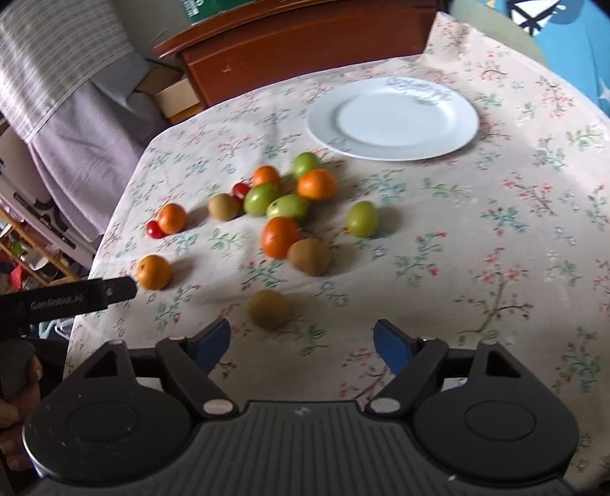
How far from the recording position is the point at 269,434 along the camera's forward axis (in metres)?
0.05

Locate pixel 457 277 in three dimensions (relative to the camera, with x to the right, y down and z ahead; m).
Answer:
(0.108, 0.014, 0.174)

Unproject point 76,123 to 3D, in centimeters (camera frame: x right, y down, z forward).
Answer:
(-50.1, -29.8, 43.2)

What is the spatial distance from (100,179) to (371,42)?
65.2cm

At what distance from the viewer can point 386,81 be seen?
1.107 feet

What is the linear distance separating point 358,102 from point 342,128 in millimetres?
69

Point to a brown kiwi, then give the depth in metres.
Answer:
(270, 309), 0.183 metres

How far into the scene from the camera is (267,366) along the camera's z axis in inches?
6.90

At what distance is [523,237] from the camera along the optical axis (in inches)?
6.78

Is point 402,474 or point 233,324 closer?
point 402,474

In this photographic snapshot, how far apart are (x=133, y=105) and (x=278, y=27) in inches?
14.80

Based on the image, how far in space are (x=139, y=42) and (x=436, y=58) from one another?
2.753ft

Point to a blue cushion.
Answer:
(568, 34)

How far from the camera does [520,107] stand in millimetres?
231

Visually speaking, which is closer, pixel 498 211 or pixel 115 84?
pixel 498 211

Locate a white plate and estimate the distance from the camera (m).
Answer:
(393, 118), 0.294 m

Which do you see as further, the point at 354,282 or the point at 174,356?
the point at 354,282

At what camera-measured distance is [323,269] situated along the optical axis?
0.20 meters

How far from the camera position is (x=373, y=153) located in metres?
0.25

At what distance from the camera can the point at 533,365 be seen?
0.12 meters
